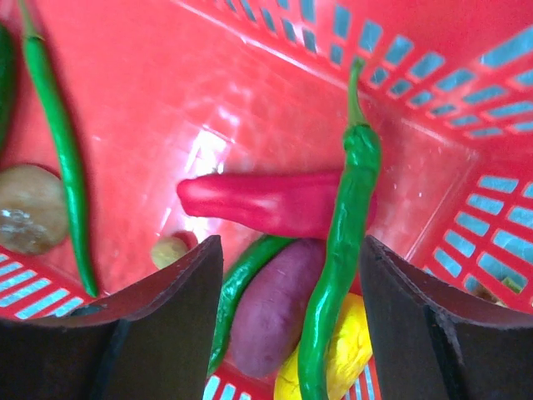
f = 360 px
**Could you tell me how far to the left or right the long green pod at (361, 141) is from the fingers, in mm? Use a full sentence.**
To be in line with the long green pod at (361, 141), the fingertips should slide 42 mm right.

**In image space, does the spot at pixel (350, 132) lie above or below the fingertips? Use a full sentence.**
The spot at pixel (350, 132) appears above the fingertips in the image.

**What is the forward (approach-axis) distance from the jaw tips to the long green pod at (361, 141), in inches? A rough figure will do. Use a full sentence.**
The gripper's remaining advance to be level with the long green pod at (361, 141) is 3 in.

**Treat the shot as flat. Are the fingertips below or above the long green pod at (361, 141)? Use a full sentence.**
The fingertips appear below the long green pod at (361, 141) in the shot.

